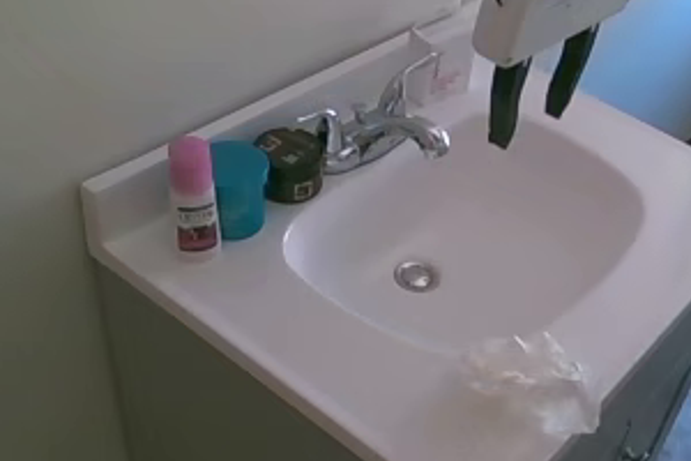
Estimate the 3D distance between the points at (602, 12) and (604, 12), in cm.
0.5
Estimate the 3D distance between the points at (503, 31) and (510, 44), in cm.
1.2
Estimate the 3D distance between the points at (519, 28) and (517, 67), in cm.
5.1
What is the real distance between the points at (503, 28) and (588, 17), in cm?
12.2
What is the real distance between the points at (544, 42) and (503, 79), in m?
0.046
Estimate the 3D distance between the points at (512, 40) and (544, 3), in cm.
4.4
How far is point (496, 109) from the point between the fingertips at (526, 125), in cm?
6.3
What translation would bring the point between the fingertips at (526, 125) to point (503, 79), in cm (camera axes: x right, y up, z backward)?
-2.6, 2.4, 8.0
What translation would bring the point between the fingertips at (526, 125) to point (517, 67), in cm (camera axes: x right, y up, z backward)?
-1.6, 2.9, 9.9
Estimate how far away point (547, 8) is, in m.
0.697
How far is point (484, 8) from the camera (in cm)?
67.7
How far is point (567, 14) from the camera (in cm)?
72.9
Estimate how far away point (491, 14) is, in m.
0.675
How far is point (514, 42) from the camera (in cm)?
68.2
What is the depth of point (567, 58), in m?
0.814
